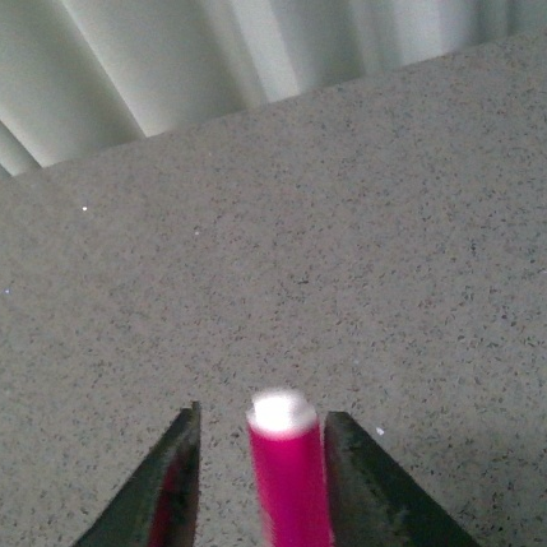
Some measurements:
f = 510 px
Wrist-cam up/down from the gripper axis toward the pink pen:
down
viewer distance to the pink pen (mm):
108
